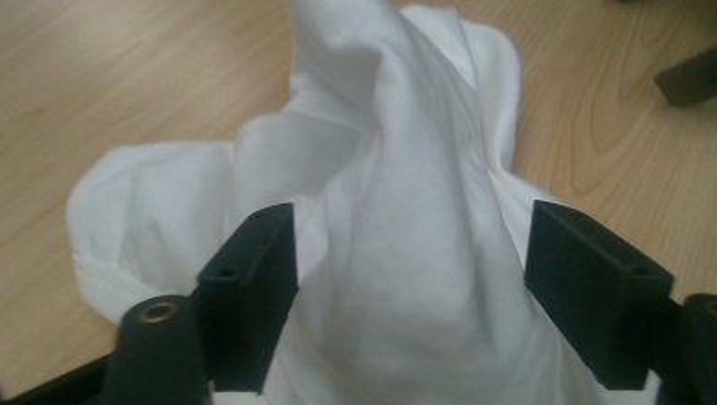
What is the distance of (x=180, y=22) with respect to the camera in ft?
0.901

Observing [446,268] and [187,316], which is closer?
[187,316]

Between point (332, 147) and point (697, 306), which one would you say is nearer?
point (697, 306)

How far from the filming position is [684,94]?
0.180m

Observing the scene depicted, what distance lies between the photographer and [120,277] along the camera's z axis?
0.164 metres

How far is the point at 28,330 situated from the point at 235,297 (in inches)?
5.75

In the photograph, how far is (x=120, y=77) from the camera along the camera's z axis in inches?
9.67

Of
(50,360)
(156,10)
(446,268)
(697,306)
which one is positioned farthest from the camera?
(156,10)

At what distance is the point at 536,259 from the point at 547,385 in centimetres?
4.1

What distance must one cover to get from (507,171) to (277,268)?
4.79 inches

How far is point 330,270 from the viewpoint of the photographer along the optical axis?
0.433ft

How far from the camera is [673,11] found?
9.18 inches

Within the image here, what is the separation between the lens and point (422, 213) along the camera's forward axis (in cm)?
10.7

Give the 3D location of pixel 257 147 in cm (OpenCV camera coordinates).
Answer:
(-4.7, -2.6, 18.7)

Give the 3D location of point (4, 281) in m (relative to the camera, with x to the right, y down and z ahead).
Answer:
(-0.150, 0.034, 0.172)

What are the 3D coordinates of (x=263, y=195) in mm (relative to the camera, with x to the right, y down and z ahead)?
(-41, -3, 174)

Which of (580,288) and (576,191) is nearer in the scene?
(580,288)

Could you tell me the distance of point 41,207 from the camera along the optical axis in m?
0.193

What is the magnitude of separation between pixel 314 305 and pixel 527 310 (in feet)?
0.215

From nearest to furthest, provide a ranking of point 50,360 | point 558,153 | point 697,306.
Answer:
point 697,306, point 50,360, point 558,153

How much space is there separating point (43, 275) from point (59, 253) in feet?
0.035

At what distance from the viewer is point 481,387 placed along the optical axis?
0.105m

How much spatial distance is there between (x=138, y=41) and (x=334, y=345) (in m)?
0.253
